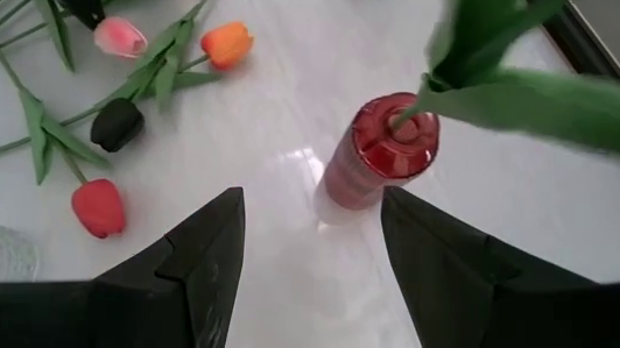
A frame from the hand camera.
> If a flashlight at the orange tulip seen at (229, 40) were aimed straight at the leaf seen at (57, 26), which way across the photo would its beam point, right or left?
left
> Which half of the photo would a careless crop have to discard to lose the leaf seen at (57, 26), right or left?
left
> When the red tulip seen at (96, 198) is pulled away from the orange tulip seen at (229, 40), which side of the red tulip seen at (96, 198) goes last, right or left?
right
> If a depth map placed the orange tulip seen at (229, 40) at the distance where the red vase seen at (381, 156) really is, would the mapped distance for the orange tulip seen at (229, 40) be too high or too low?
too low
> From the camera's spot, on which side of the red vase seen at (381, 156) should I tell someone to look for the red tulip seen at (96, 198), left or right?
left
